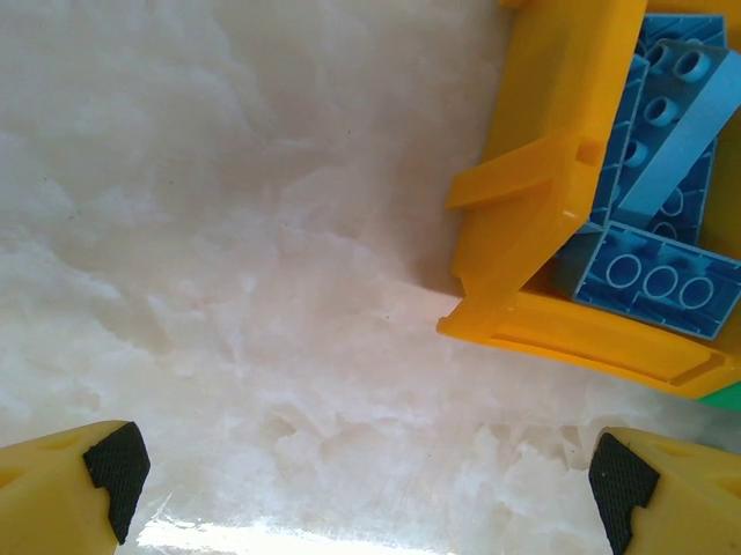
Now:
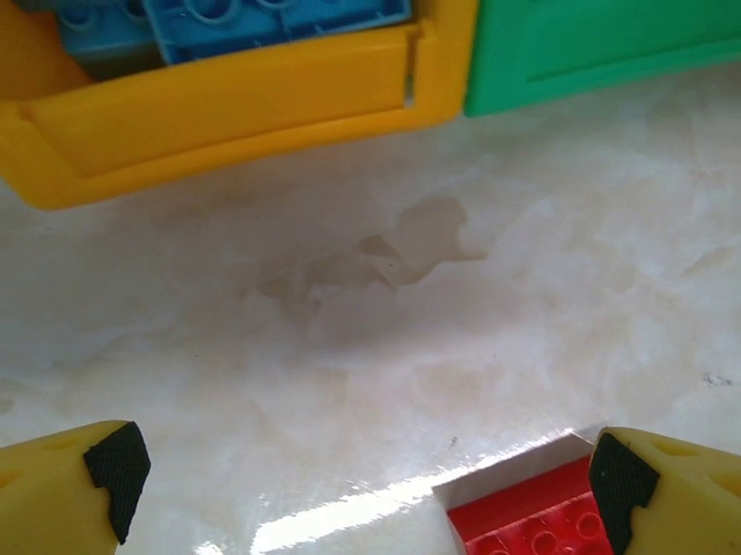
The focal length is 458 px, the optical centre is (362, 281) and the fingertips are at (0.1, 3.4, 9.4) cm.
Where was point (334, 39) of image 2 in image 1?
[668, 333]
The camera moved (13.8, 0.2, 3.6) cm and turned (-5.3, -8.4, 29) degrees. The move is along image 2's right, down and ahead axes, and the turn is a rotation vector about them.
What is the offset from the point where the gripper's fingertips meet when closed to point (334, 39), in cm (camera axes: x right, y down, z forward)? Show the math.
Same point in image 1: (668, 333)
Lens distortion: small
Without the rotation = (668, 333) rotated by (5.3, 8.4, -29) degrees = (751, 103)
Shift in x = 751 − 334 = 417 px
Pixels from centre = 751 − 362 = 389 px
Depth = (focal length × move right − pixels from centre × move ahead) ÷ shift = (458 × 13.8 − 389 × 3.6) ÷ 417 = (6320.4 − 1400.4) ÷ 417 = 4920 ÷ 417 = 11.8 cm
Right of the camera = (x − centre x) × depth ÷ focal length = (334 − 362) × 11.8 ÷ 458 = -0.7 cm
Down from the camera = (y − centre y) × depth ÷ focal length = (39 − 281) × 11.8 ÷ 458 = -6.2 cm
Offset = (right, down, depth) − fingertips = (-0.7, -6.2, 11.8) − (0.1, 3.4, 9.4) = (-0.8, -9.6, 2.4) cm
Between the fingers? no
